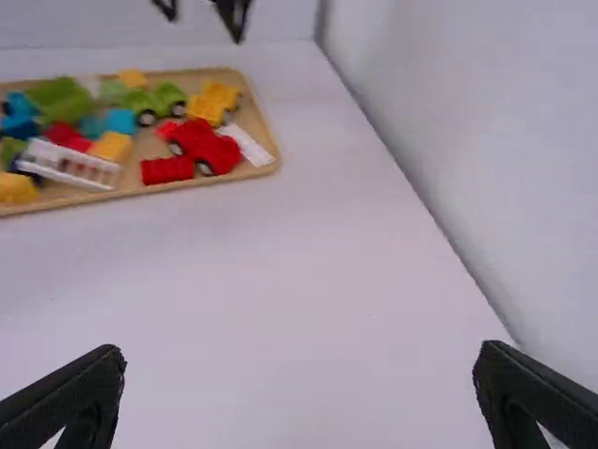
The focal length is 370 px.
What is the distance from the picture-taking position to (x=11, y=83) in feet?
1.81

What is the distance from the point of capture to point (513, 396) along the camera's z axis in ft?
0.26

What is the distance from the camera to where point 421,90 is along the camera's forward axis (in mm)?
527

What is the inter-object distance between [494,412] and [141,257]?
392 millimetres

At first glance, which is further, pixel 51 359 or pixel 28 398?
pixel 51 359

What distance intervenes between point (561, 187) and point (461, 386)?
0.718 ft

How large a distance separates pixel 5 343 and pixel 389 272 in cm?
39.6

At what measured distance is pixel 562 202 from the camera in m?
0.36

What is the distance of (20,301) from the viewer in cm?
36.1

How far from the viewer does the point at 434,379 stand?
0.37 m

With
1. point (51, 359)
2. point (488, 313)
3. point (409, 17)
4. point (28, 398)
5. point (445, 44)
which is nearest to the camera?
point (28, 398)

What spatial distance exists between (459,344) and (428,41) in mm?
391

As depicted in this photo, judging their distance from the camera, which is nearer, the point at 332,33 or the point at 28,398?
the point at 28,398

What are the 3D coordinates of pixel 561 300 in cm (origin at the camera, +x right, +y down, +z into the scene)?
(26.8, 7.8, 37.1)

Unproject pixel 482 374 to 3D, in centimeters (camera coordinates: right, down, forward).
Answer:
(4.6, 3.7, 9.1)

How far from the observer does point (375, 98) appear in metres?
0.64

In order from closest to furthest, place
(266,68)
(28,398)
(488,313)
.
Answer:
(28,398), (488,313), (266,68)

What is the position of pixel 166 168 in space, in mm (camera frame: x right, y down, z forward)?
(-168, -71, 466)

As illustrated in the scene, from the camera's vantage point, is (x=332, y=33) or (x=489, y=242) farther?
(x=332, y=33)

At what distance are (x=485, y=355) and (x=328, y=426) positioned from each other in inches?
11.03

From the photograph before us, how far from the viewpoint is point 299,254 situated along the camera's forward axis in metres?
0.44

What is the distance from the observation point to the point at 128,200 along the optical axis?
1.498ft

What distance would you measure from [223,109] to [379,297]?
1.154 ft
